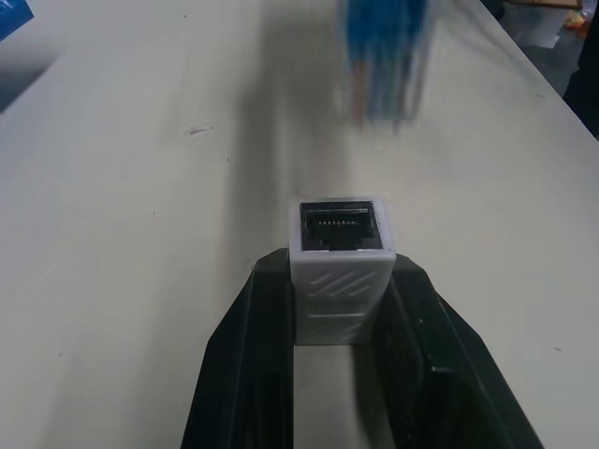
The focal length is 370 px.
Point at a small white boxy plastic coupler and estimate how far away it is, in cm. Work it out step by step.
Pixel: (341, 255)
Opposite edges: (291, 272), (392, 270)
Size in the image = sqrt((392 - 291)**2 + (272 - 270)**2) = 101 px
Physical size ~ 2.0 cm
Depth = focal length * physical size / size in the image = 370 * 2.0 / 101 = 7.3 cm
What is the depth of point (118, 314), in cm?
9.8
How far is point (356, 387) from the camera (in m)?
0.09
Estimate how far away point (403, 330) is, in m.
0.07
